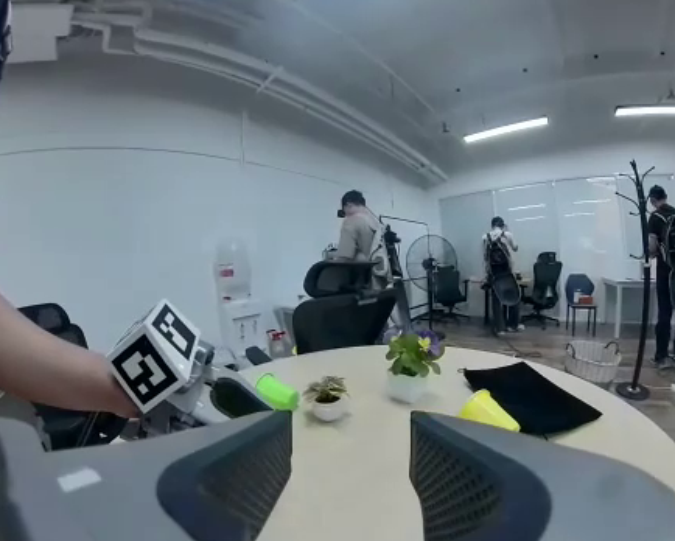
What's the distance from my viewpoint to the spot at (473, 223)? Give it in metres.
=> It's roughly 3.962 m from the lens.
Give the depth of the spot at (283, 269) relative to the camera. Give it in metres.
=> Around 2.337 m.
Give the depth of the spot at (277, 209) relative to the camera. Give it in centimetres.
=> 235.6 cm or so.
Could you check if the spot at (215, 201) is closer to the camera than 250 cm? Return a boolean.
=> True
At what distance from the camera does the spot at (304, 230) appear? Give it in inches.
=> I'd estimate 100.6 in.
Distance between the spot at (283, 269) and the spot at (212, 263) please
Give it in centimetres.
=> 69.3 cm or so.
